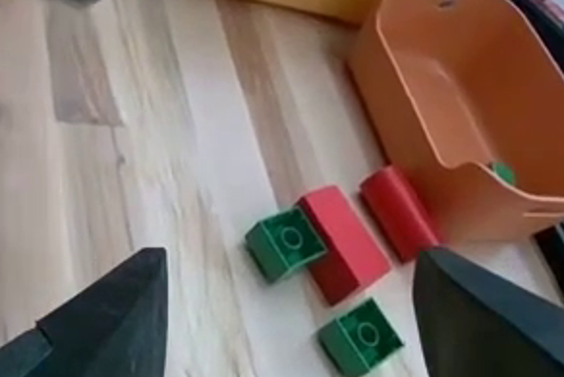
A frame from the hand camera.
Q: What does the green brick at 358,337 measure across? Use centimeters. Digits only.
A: 3.8
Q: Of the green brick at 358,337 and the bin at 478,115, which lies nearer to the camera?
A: green brick
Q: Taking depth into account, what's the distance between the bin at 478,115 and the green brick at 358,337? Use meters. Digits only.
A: 0.277
